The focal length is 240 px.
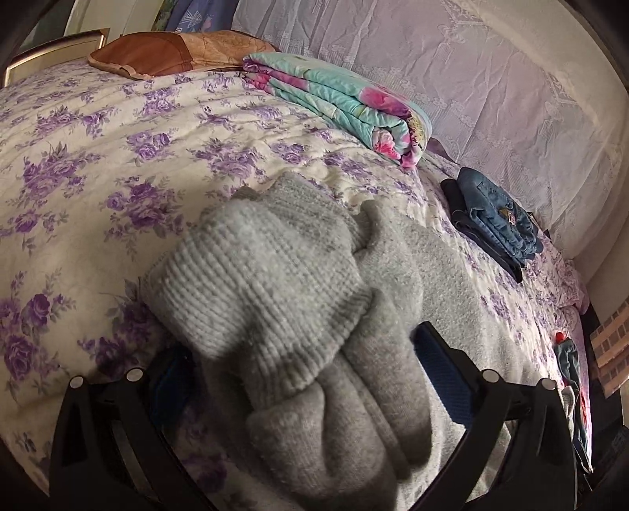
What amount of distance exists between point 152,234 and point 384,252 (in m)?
0.112

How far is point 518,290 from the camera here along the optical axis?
361mm

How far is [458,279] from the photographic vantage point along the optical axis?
0.110 metres

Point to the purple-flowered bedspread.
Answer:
[98, 157]

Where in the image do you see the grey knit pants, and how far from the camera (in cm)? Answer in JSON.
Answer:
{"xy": [267, 283], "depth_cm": 5.0}

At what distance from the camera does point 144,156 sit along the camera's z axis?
142mm

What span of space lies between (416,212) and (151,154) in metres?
0.295

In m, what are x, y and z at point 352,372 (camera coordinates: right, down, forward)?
(0.010, 0.028, 0.054)

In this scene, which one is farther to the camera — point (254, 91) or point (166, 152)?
point (254, 91)

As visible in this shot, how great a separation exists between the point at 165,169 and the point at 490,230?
51.0 cm

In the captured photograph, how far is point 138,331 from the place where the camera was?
7.6cm

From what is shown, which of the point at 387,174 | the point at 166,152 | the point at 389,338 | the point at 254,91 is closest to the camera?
the point at 389,338

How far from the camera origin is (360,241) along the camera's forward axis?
8.1cm

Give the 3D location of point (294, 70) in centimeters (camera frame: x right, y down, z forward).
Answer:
(-3.7, -38.3, 38.5)

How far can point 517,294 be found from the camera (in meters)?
0.346

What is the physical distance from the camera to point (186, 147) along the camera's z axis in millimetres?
173

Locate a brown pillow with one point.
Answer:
(157,53)

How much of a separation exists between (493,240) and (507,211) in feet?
0.333

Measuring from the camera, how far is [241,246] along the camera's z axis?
0.049 meters

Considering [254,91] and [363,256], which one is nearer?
[363,256]
